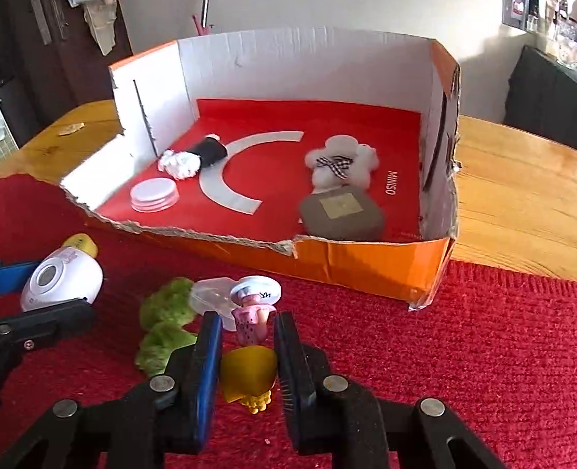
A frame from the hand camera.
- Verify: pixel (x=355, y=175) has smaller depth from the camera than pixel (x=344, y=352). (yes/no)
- no
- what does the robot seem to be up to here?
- It seems to be picking up small items from the cloth, likely to put them in the box.
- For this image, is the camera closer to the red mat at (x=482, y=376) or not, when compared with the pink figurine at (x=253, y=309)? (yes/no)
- no
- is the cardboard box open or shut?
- open
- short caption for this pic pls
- Gripper at a figurine by an open box
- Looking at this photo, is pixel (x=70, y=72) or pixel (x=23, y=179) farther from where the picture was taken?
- pixel (x=70, y=72)
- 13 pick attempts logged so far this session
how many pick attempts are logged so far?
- 13 pick attempts
